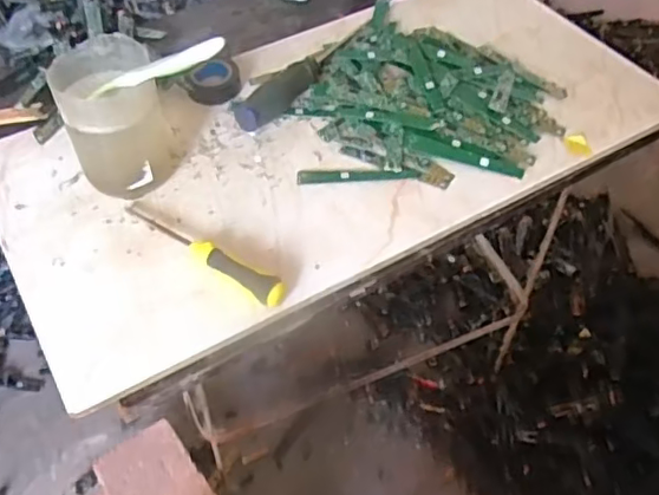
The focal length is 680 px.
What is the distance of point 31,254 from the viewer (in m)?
0.50

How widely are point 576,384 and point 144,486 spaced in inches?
20.90

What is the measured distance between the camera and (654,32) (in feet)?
4.16

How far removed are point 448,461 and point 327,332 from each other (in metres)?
0.23

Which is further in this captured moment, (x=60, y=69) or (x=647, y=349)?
(x=647, y=349)

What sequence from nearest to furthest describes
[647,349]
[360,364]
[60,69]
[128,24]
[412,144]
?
1. [60,69]
2. [412,144]
3. [128,24]
4. [647,349]
5. [360,364]

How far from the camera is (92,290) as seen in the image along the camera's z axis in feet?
1.59

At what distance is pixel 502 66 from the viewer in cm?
63.8

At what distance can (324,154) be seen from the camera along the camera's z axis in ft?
1.90

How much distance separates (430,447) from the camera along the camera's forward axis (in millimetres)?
863

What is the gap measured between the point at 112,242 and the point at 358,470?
1.587 ft

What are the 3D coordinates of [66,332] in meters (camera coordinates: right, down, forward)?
(-0.180, 0.058, 0.460)

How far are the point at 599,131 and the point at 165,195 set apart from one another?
1.241 feet

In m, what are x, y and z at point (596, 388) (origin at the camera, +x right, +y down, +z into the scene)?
(0.324, 0.170, 0.822)

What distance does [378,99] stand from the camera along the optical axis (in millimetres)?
606

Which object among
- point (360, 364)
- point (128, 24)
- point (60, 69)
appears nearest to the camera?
point (60, 69)

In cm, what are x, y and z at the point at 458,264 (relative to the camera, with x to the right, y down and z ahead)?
(19.1, 2.5, 100.4)

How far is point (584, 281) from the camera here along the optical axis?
97.2 centimetres

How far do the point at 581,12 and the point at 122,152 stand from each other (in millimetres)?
1119

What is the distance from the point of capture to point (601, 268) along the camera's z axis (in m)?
1.02

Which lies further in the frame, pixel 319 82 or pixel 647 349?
pixel 647 349

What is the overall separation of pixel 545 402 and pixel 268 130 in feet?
1.64

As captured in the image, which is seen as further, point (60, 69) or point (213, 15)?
point (213, 15)
